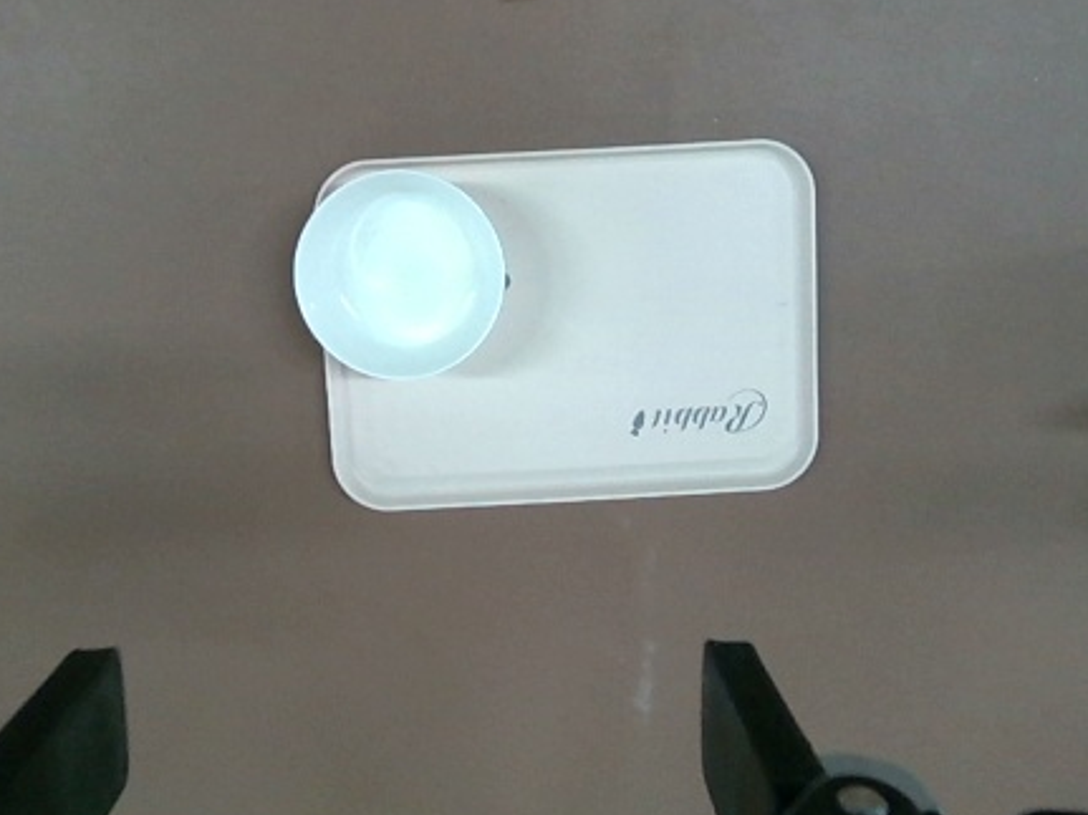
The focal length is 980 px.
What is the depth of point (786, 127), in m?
0.600
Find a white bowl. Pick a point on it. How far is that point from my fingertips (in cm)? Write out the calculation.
Where the fingertips would meet: at (418, 663), depth ≈ 16.4 cm
White bowl: at (397, 263), depth ≈ 59.1 cm
Ahead = object depth - fingertip depth = 59.1 - 16.4 = 42.7 cm
Right of the fingertips ≈ -3.9 cm
Down from the fingertips ≈ -8.0 cm
Distance = √(ahead² + right² + down²) = √(42.7² + (-3.9)² + (-8.0)²) = 43.6 cm
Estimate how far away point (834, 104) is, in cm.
59.8
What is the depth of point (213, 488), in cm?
62.5
